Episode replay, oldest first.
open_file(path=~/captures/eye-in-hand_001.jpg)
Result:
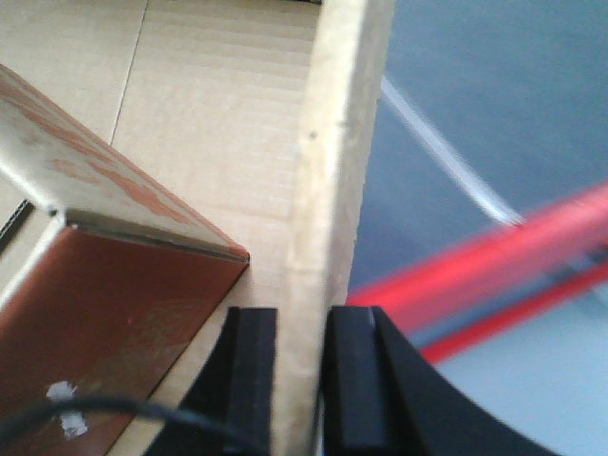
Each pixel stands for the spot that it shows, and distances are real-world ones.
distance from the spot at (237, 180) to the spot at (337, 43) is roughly 0.17 meters
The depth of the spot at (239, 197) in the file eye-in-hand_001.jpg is 0.28 meters.
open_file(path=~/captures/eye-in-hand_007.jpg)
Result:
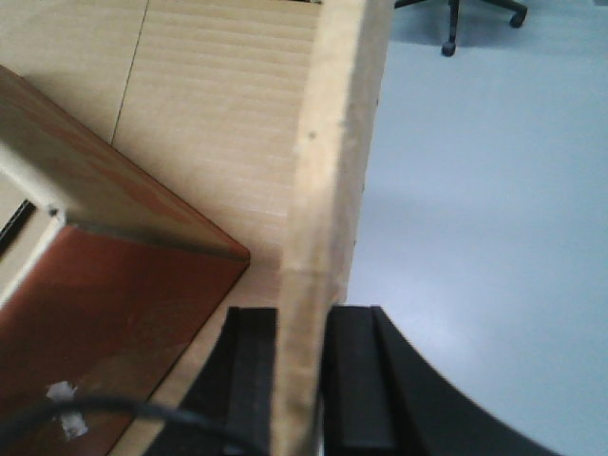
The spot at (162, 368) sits 0.27 meters from the camera.
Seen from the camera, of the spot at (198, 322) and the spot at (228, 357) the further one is the spot at (198, 322).
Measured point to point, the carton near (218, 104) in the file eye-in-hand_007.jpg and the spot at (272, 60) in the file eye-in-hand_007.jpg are 0.04 meters apart.
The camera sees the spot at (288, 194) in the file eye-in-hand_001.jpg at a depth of 0.27 meters.
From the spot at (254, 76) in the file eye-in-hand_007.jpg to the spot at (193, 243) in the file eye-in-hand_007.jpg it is 0.12 meters.
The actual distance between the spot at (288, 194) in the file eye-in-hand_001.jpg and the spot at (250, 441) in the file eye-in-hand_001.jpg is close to 0.21 meters.
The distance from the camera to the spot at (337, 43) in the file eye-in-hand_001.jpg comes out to 0.12 meters.
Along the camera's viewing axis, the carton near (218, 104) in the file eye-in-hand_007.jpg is 0.29 meters out.
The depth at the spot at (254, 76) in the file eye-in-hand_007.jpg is 0.29 meters.
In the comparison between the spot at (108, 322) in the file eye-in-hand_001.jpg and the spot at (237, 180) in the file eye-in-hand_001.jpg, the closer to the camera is the spot at (108, 322) in the file eye-in-hand_001.jpg.
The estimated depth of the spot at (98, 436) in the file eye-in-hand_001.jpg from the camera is 0.21 meters.
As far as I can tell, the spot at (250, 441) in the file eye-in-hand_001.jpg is 0.07 meters from the camera.
